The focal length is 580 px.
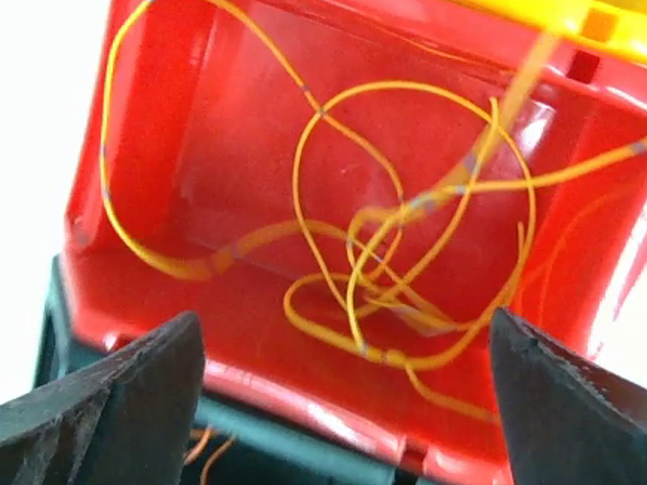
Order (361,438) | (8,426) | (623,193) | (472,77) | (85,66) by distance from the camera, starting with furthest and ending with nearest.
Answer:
1. (85,66)
2. (472,77)
3. (361,438)
4. (623,193)
5. (8,426)

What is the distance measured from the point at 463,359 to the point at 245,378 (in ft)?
0.274

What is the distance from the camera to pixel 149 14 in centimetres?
18.4

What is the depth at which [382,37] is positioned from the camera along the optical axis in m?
0.196

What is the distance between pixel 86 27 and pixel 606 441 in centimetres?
22.8

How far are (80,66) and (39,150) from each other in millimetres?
40

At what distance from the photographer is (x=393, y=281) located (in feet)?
0.742

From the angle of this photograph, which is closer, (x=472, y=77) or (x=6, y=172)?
(x=472, y=77)

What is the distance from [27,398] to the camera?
93mm

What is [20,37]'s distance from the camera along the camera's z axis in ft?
0.774

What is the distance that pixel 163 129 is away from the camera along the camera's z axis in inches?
8.50

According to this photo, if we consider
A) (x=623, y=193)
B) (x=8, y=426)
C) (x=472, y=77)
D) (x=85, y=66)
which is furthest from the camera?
(x=85, y=66)

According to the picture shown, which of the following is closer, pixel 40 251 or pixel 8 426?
pixel 8 426

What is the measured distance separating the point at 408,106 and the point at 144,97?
3.60 inches

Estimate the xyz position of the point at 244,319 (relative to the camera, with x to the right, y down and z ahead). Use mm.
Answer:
(-26, 26, 196)

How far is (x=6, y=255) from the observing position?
10.31 inches

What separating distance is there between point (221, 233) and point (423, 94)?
9.6 centimetres

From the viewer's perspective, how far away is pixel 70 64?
0.234m

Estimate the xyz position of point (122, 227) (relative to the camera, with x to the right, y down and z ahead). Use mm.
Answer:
(-72, -5, 214)

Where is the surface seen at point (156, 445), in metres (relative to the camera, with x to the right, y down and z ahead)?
(-0.032, 0.039, 0.114)

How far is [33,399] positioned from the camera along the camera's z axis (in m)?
0.092

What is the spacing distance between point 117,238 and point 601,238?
6.35 inches

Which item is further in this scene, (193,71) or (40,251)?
(40,251)
